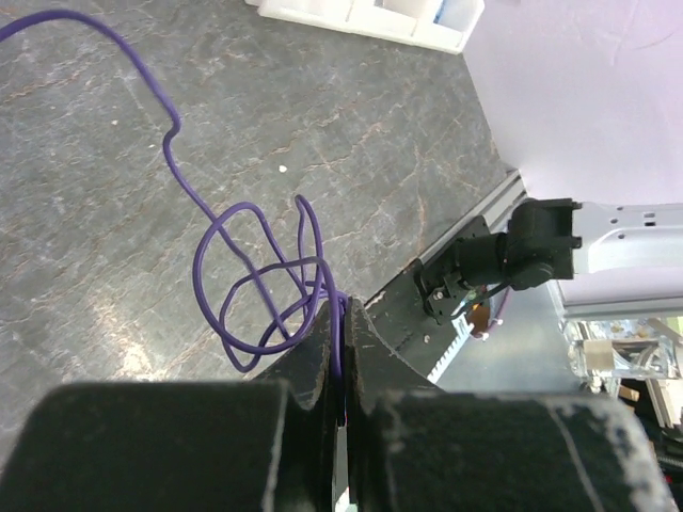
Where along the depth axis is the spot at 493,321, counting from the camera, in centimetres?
About 57.9 centimetres.
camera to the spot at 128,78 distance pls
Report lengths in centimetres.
About 28.5 centimetres.
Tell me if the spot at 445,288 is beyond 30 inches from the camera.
No.
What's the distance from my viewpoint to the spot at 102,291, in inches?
About 10.0 inches.
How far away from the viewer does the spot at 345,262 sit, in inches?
About 15.9 inches.
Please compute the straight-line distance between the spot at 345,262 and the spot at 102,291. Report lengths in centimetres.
About 21.2 centimetres.
